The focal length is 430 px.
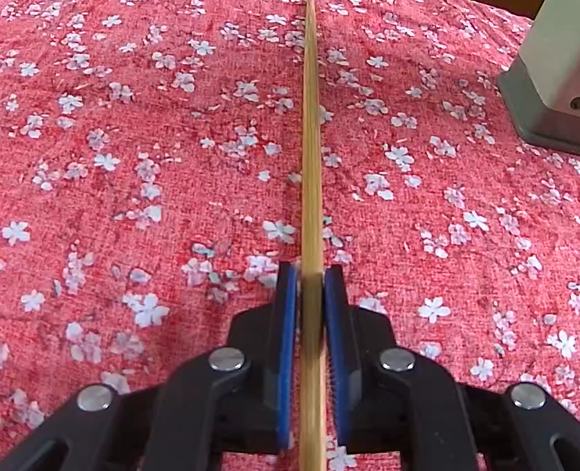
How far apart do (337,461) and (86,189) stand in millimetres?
119

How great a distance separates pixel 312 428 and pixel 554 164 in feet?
0.569

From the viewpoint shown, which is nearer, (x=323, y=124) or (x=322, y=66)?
(x=323, y=124)

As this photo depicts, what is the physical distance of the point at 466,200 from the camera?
16.1cm

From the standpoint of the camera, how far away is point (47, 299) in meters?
0.116

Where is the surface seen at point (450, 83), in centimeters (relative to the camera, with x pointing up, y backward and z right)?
(7.8, -20.2, 8.4)

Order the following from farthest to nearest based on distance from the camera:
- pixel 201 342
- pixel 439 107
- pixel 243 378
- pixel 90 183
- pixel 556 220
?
pixel 439 107, pixel 556 220, pixel 90 183, pixel 201 342, pixel 243 378

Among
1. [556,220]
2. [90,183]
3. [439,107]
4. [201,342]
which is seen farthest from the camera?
[439,107]

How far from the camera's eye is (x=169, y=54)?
18.2cm

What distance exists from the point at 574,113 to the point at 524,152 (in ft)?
0.113

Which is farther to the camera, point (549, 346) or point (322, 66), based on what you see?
point (322, 66)

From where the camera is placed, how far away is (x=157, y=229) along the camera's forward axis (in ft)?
0.444

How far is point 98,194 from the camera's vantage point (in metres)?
0.138

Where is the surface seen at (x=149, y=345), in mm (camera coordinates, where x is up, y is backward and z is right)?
(-32, -116, -40)

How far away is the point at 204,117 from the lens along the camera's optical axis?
16.4 cm

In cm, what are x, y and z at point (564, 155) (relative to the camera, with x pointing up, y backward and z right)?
(3.8, -18.9, 14.6)

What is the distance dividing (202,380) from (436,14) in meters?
0.266

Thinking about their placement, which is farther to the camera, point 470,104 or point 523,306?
point 470,104

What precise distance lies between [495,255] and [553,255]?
0.101ft

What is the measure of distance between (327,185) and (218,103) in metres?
0.059

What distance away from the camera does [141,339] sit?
11.6 cm

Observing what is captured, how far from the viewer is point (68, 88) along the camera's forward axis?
162 mm

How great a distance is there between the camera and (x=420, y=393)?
0.218 ft
